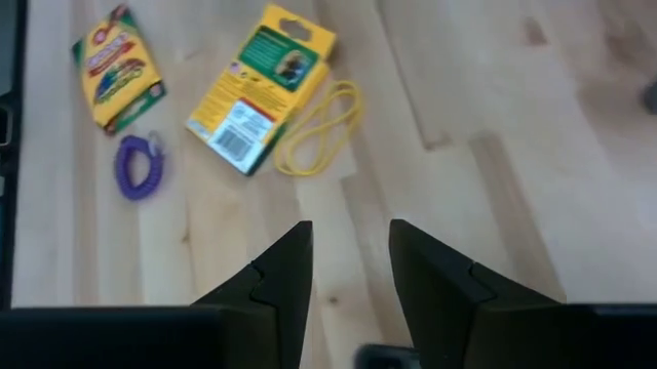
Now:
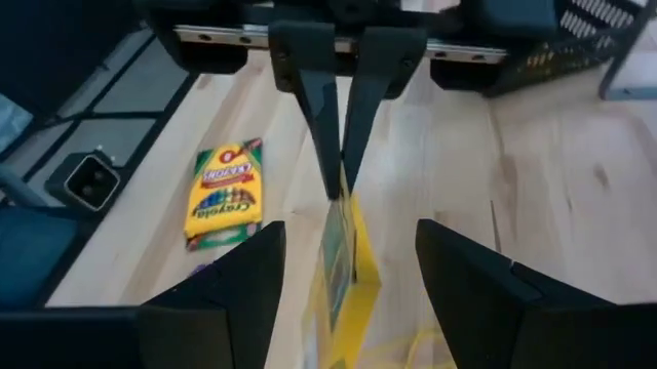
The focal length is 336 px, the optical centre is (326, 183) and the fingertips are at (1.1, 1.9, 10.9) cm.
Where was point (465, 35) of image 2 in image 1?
out of view
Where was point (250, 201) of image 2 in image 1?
[141, 65]
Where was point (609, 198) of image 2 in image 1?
out of view
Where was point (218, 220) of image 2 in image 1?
[121, 97]
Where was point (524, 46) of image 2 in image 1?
out of view
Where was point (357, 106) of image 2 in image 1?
out of view
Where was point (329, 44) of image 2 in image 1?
out of view
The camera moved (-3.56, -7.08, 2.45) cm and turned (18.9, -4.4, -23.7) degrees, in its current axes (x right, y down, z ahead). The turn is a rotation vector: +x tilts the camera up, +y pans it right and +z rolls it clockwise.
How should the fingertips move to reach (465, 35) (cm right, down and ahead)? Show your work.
In image 1: out of view, so can't triangulate
Depth: about 16.4 cm
Right of the camera = (x - centre x) * depth / focal length = (465 - 326) * 16.4 / 336 = 6.8 cm
Down from the camera = (y - centre y) * depth / focal length = (35 - 183) * 16.4 / 336 = -7.2 cm
From the fingertips = (right, down, depth) - fingertips = (6.8, -7.2, 16.4) - (1.1, 1.9, 10.9) = (5.7, -9.1, 5.5) cm
Between the fingers? no
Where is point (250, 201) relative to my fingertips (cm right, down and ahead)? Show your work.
In image 1: (141, 65)
Lens distortion: small
Corrected for the turn = (141, 65) rotated by (-18.9, 4.4, 23.7) degrees = (220, 128)
Parallax in y = 128 - 201 = -73 px
Pixels from centre = 128 - 183 = -55 px
Depth = (focal length * move down - pixels from centre * move ahead) / parallax = (336 * (-7.08) - (-55) * 2.45) / (-73) = (-2378.88 - (-134.75)) / (-73) = -2244.13 / (-73) = 30.7 cm
Right of the camera = (x - centre x) * depth / focal length = (250 - 326) * 30.7 / 336 = -6.9 cm
Down from the camera = (y - centre y) * depth / focal length = (201 - 183) * 30.7 / 336 = 1.6 cm
From the fingertips = (right, down, depth) - fingertips = (-6.9, 1.6, 30.7) - (1.1, 1.9, 10.9) = (-8.0, -0.3, 19.8) cm
Between the fingers? no
